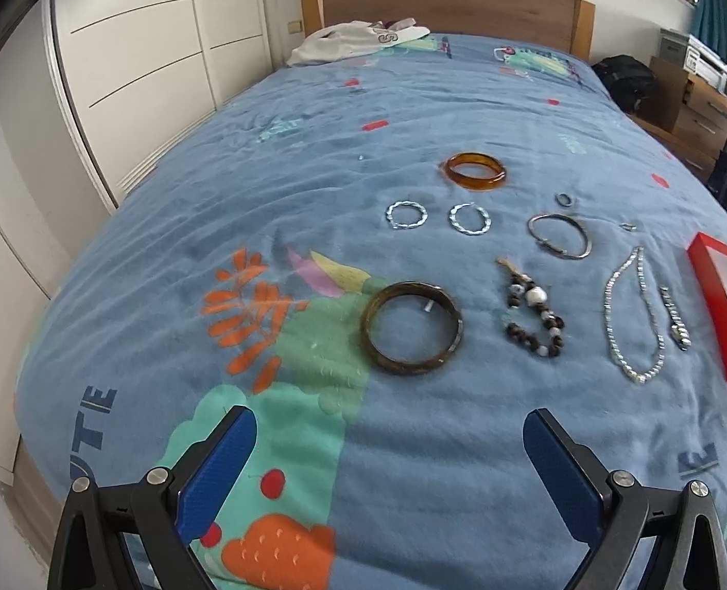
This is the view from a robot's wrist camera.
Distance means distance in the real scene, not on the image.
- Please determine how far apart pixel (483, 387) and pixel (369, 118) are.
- 483 millimetres.
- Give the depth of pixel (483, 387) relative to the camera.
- 199 millimetres.
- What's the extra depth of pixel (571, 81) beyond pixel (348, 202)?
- 531 millimetres.
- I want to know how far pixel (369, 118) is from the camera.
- 497 millimetres.
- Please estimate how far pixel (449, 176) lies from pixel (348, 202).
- 125 millimetres.
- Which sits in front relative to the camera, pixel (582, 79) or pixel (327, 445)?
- Pixel (327, 445).
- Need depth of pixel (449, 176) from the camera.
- 350 millimetres.
